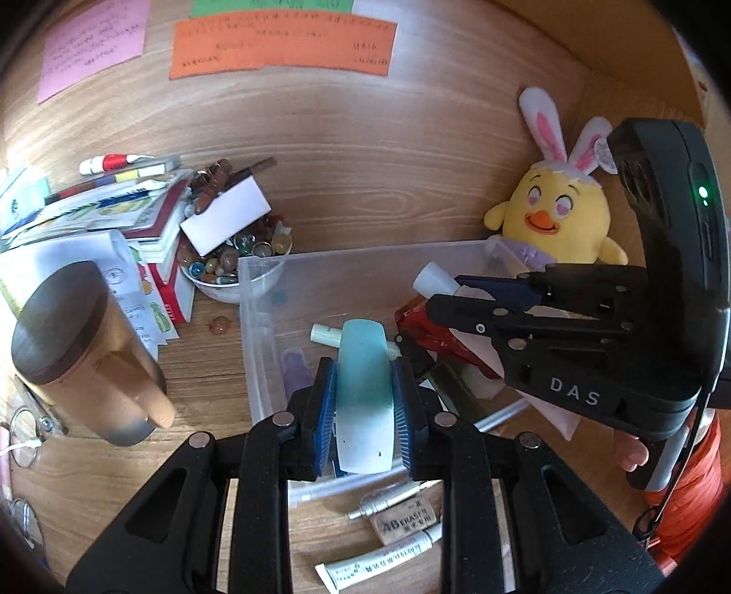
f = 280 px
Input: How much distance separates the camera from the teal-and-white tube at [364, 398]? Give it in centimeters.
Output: 10.6
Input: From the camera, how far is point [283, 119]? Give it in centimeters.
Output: 22.1
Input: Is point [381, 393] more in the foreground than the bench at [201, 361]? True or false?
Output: True.
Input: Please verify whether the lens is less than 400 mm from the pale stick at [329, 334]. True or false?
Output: True.
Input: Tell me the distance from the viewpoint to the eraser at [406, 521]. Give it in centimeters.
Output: 13.6
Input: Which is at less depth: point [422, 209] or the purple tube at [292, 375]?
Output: purple tube at [292, 375]
